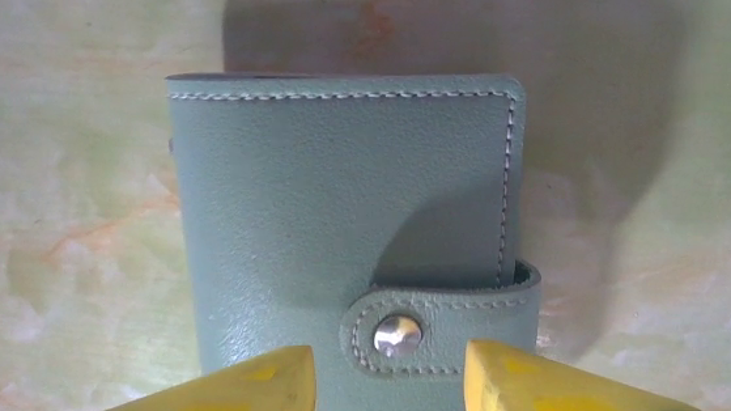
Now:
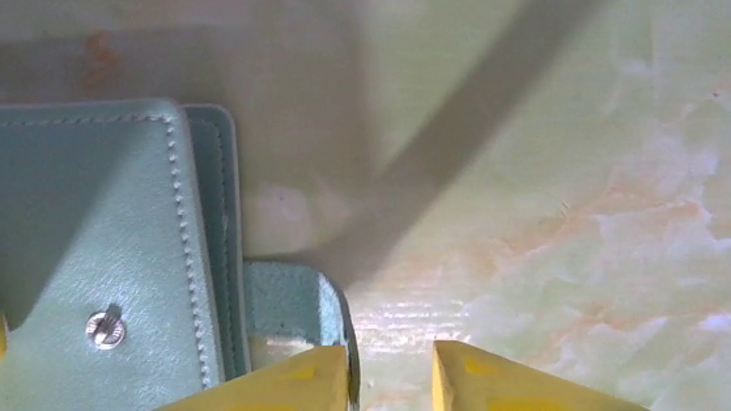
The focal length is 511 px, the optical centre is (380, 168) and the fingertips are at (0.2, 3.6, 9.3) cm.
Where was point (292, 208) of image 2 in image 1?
[559, 198]
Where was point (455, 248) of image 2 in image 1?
out of view
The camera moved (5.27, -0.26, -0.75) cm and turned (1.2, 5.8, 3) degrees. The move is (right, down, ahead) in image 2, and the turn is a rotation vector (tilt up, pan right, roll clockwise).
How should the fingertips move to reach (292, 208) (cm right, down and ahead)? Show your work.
In image 1: (559, 198)
Lens distortion: small
Without the rotation = (559, 198) rotated by (-1.2, -5.8, -3) degrees = (504, 200)
Disparity in x = 504 - 292 = 212 px
Pixels from centre = 504 - 380 = 124 px
Depth = (focal length * move right - pixels from centre * move ahead) / disparity = (511 * 5.27 - 124 * (-0.75)) / 212 = (2692.97 - (-93)) / 212 = 2785.97 / 212 = 13.1 cm
Right of the camera = (x - centre x) * depth / focal length = (292 - 380) * 13.1 / 511 = -2.3 cm
Down from the camera = (y - centre y) * depth / focal length = (208 - 168) * 13.1 / 511 = 1.0 cm
Offset = (right, down, depth) - fingertips = (-2.3, 1.0, 13.1) - (0.2, 3.6, 9.3) = (-2.5, -2.6, 3.8) cm
Would the fingertips close on that exact spot? no
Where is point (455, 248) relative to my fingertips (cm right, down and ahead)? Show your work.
In image 1: out of view, so can't triangulate
Estimated depth: about 13.4 cm
Right of the camera = (x - centre x) * depth / focal length = (455 - 380) * 13.4 / 511 = 2.0 cm
Down from the camera = (y - centre y) * depth / focal length = (248 - 168) * 13.4 / 511 = 2.1 cm
Offset = (right, down, depth) - fingertips = (2.0, 2.1, 13.4) - (0.2, 3.6, 9.3) = (1.8, -1.5, 4.1) cm
Would the fingertips close on that exact spot? no
